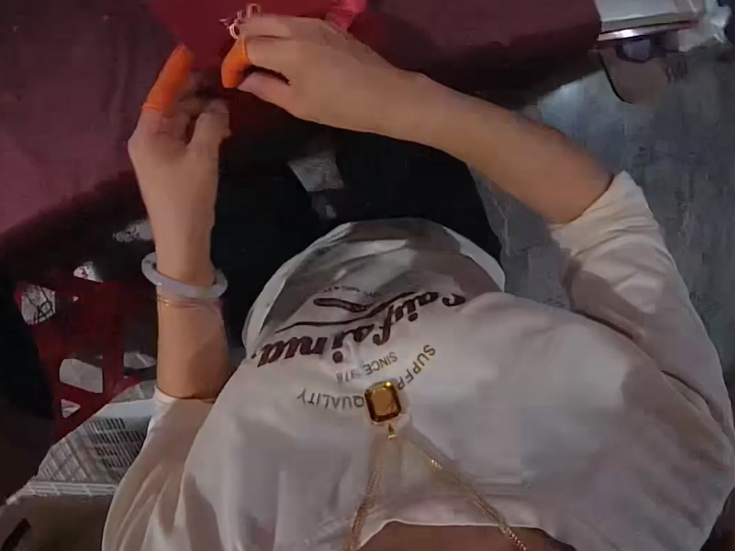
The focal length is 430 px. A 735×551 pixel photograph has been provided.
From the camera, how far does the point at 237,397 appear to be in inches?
9.64

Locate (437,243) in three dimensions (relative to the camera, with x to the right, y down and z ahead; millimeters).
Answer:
(77, -34, 467)

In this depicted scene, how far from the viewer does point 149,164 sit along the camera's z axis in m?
0.245

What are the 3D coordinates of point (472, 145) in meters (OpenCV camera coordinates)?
(0.077, -0.090, 0.289)

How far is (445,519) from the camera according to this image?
0.559ft

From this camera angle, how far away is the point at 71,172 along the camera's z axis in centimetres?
30.6

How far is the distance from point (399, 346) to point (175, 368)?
0.621ft

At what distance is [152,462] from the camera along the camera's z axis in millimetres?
269

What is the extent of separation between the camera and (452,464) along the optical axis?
198 mm

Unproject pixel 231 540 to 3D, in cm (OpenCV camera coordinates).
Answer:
(-6.0, 13.4, 17.7)

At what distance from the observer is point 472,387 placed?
22.8 cm

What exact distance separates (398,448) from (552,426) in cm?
8.2

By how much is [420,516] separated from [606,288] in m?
0.188

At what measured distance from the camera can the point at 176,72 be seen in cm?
25.6

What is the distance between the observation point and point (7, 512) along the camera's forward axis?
0.496m
